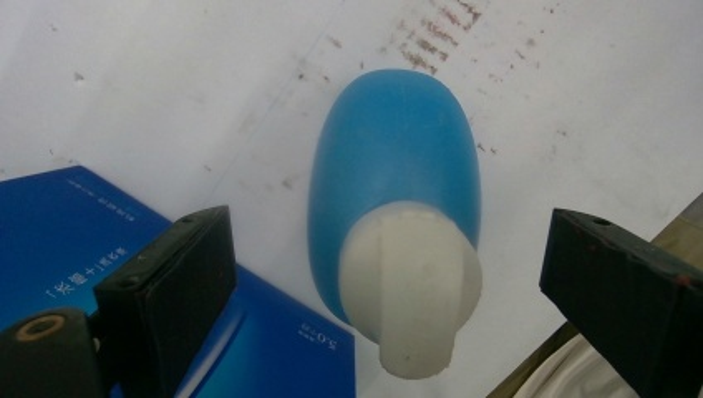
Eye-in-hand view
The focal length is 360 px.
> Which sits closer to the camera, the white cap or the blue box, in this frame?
the white cap
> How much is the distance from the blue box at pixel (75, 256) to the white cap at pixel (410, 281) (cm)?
20.3 centimetres
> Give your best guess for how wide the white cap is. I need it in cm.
3.2 centimetres
